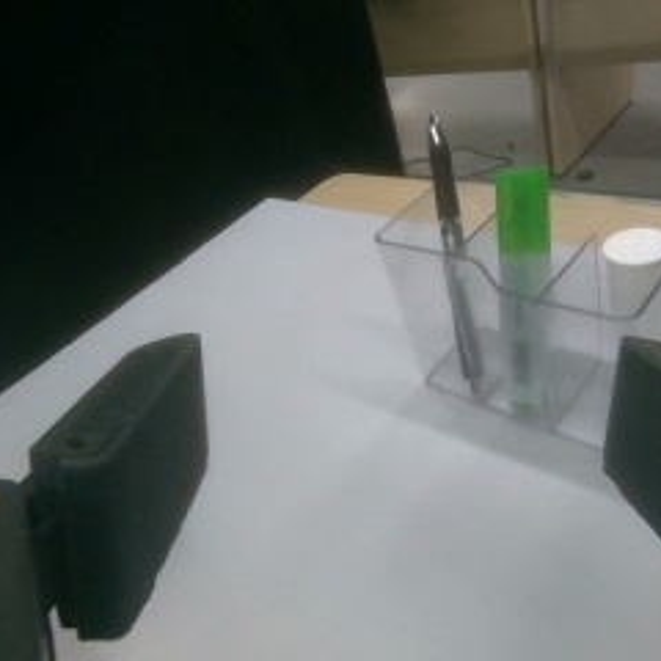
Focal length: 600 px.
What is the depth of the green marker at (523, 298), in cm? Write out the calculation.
Real size ≈ 12.0 cm
Edge pixels: (523, 169), (523, 414)
Size in pixels = 414 - 169 = 245 px
Depth = focal length · real size / size in pixels = 600 · 12.0 / 245 = 29.4 cm
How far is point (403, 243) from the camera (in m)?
0.307
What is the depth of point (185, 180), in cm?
122.0
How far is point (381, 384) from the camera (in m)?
0.365
